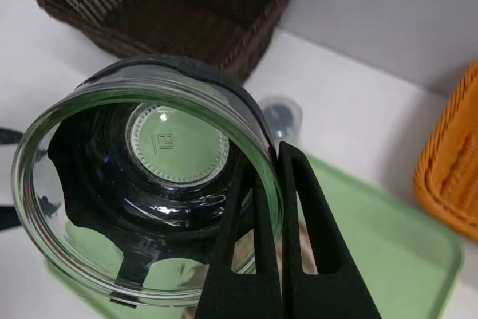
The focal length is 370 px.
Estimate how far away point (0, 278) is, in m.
0.411
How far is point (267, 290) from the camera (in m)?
0.059
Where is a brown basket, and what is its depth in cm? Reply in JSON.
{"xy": [196, 11], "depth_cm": 55.6}
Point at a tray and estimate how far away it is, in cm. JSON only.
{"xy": [405, 247], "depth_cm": 38.3}
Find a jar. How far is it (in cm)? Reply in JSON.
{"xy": [130, 152], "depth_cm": 12.1}
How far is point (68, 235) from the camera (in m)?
0.112
